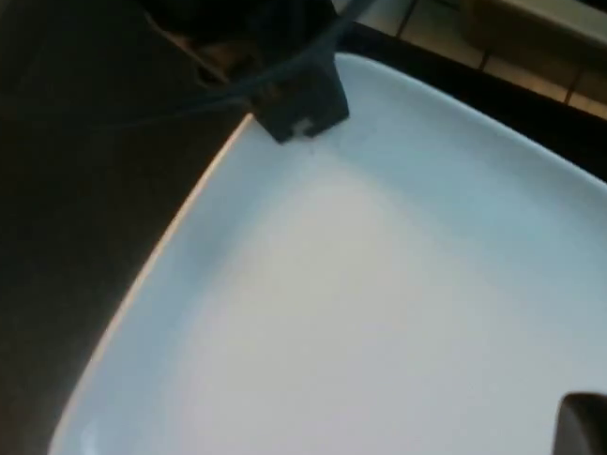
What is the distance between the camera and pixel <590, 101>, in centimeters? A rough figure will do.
45
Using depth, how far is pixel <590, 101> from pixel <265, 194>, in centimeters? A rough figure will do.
18
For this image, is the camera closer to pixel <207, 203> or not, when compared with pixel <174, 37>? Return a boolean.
false
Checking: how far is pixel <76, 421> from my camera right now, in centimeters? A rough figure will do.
36
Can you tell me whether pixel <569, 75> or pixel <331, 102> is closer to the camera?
pixel <331, 102>
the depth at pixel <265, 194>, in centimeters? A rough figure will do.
39
